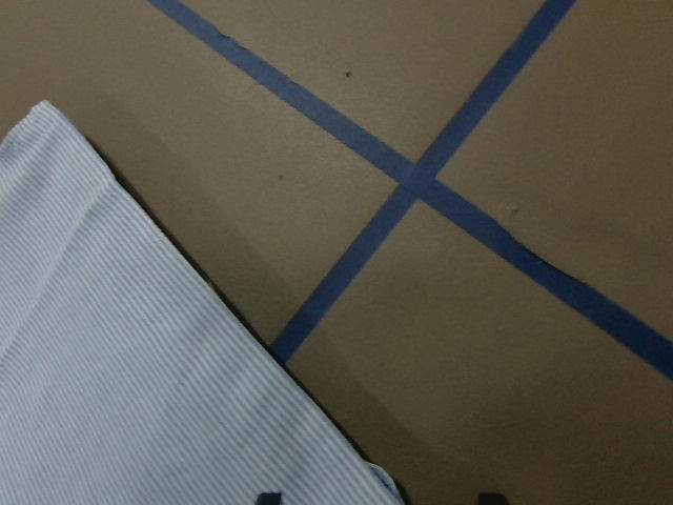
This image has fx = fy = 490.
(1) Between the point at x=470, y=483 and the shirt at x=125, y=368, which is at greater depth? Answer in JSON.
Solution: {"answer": "shirt at x=125, y=368"}
